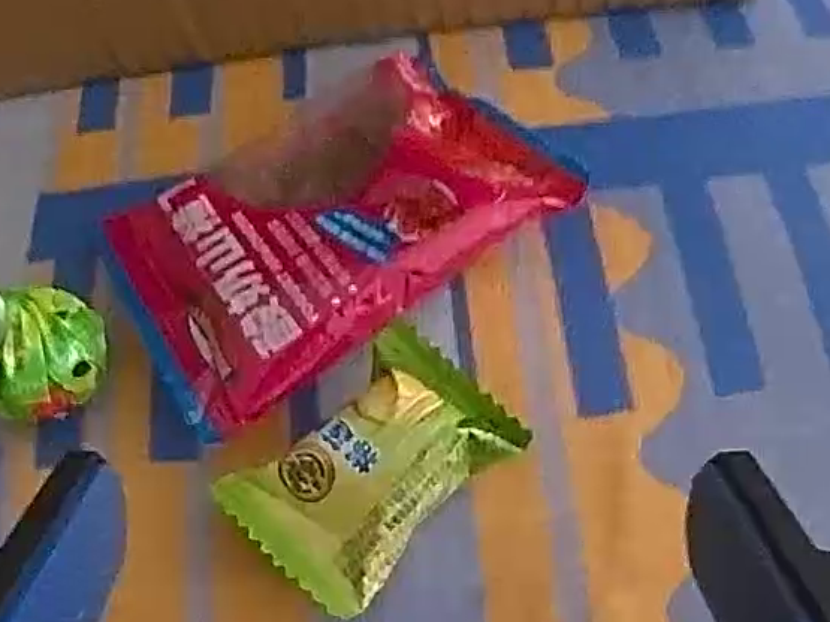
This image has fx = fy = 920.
Can you estimate how long the red packet located at x=272, y=263 is? Tell me briefly. -> Roughly 7.8 centimeters.
How far away does the red packet located at x=272, y=263 sit from the point where this was shot? Tell me briefly. -> Close to 15.7 centimeters.
